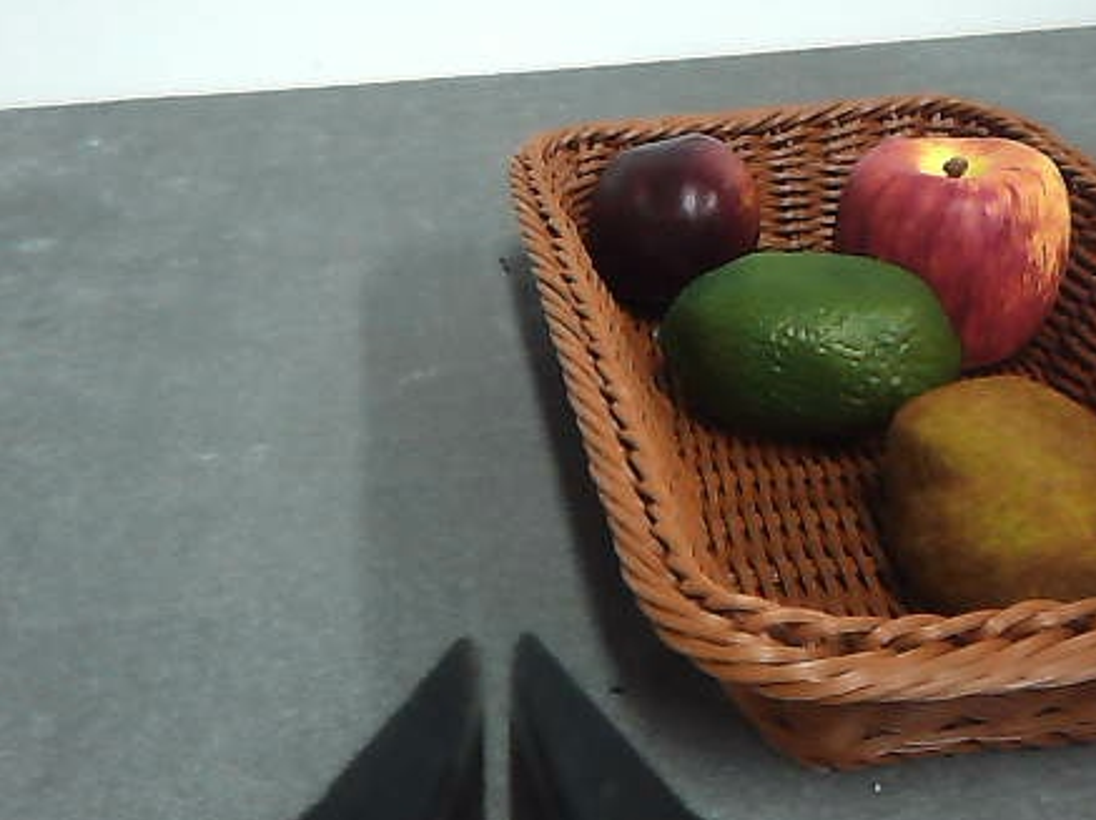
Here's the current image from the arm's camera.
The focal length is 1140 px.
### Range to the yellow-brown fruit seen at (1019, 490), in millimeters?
255

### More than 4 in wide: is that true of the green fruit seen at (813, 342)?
no

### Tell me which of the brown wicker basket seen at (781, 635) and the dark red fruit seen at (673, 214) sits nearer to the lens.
brown wicker basket

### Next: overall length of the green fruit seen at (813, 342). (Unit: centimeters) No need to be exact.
8

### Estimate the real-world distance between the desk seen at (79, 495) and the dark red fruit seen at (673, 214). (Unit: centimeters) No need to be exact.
21

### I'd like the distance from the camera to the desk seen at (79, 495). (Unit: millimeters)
355

